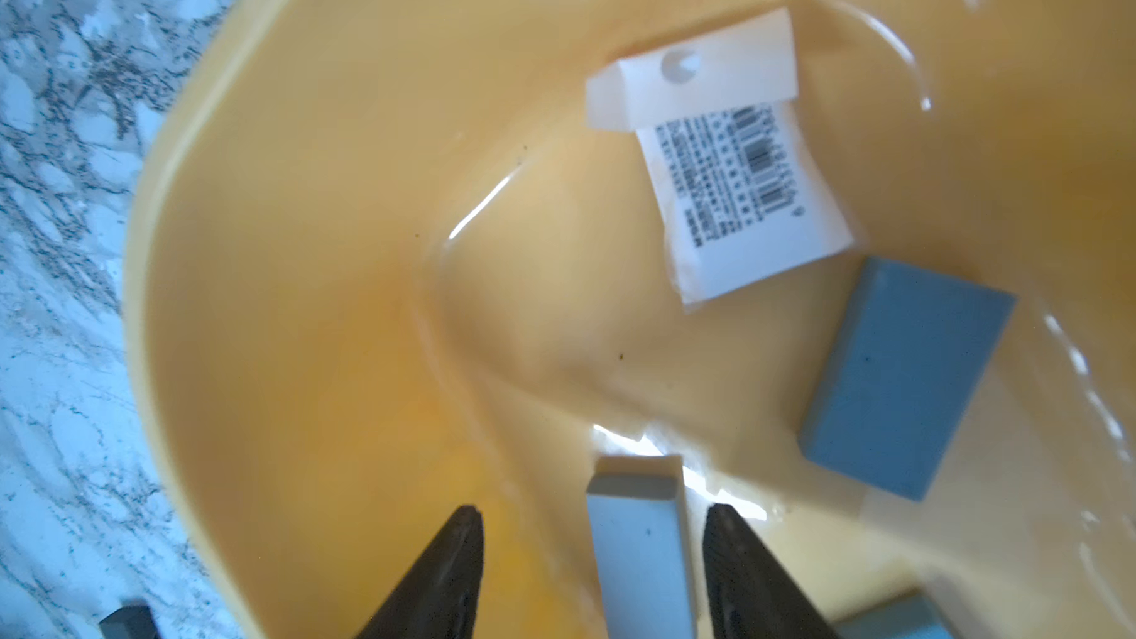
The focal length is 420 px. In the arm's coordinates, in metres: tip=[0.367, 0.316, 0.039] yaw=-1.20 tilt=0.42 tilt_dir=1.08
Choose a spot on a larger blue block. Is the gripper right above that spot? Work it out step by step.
Larger blue block: pixel (904, 375)
Where the gripper would land: (603, 487)
Offset right in the picture: about 0.063 m
Offset up in the picture: about 0.037 m
Picture right, in the arm's axes = (cos(yaw), sin(yaw)) = (cos(-1.20), sin(-1.20)) = (0.362, -0.932)
Picture up, in the arm's axes = (-sin(yaw), cos(yaw)) = (0.932, 0.362)
Move = offset right * picture right + offset up * picture up = 0.063 * (0.362, -0.932) + 0.037 * (0.932, 0.362) = (0.057, -0.045) m
Goal = tip + move = (0.367, 0.316) + (0.057, -0.045) = (0.424, 0.271) m
Length of the move = sqrt(0.057^2 + (-0.045)^2) = 0.073 m
Lined up (within 0.02 m)? 0.073 >= 0.02, so no
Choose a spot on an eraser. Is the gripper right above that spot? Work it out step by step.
Eraser: pixel (643, 560)
Where the gripper would land: (603, 487)
Offset right in the picture: about 0.011 m
Offset up in the picture: about -0.017 m
Picture right, in the arm's axes = (cos(yaw), sin(yaw)) = (cos(-1.20), sin(-1.20)) = (0.362, -0.932)
Picture up, in the arm's axes = (-sin(yaw), cos(yaw)) = (0.932, 0.362)
Move = offset right * picture right + offset up * picture up = 0.011 * (0.362, -0.932) + (-0.017) * (0.932, 0.362) = (-0.012, -0.016) m
Goal = tip + move = (0.367, 0.316) + (-0.012, -0.016) = (0.355, 0.300) m
Length of the move = sqrt((-0.012)^2 + (-0.016)^2) = 0.02000 m
Lined up (within 0.02 m)? 0.02000 >= 0.02, so no
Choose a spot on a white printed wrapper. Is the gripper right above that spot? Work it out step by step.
White printed wrapper: pixel (741, 193)
Where the gripper would land: (603, 487)
Offset right in the picture: about 0.030 m
Offset up in the picture: about 0.071 m
Picture right, in the arm's axes = (cos(yaw), sin(yaw)) = (cos(-1.20), sin(-1.20)) = (0.362, -0.932)
Picture up, in the arm's axes = (-sin(yaw), cos(yaw)) = (0.932, 0.362)
Move = offset right * picture right + offset up * picture up = 0.030 * (0.362, -0.932) + 0.071 * (0.932, 0.362) = (0.077, -0.002) m
Goal = tip + move = (0.367, 0.316) + (0.077, -0.002) = (0.444, 0.314) m
Length of the move = sqrt(0.077^2 + (-0.002)^2) = 0.077 m
Lined up (within 0.02 m)? 0.077 >= 0.02, so no
